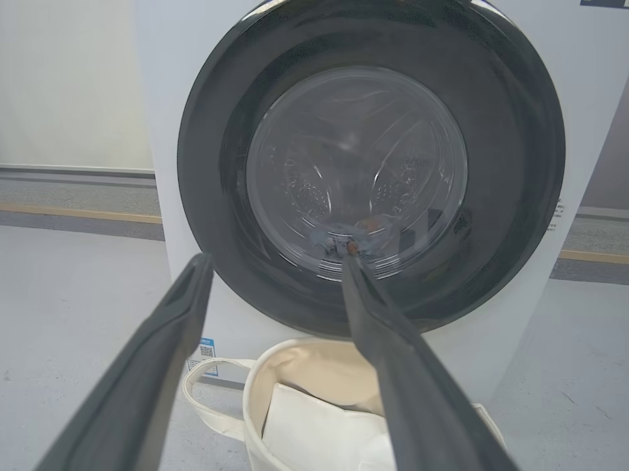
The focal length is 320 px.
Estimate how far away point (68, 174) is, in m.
1.787
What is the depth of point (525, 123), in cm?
34.3
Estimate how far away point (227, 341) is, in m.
0.639
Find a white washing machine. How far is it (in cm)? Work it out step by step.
Position in the image: (378, 128)
Edges: (160, 201), (580, 201)
Span in the image = 580 - 160 = 420 px
True span ~ 59.5 cm
Depth = focal length * true span / span in the image = 320 * 59.5 / 420 = 45.3 cm
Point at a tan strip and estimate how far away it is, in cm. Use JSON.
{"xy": [55, 210], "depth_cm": 147.4}
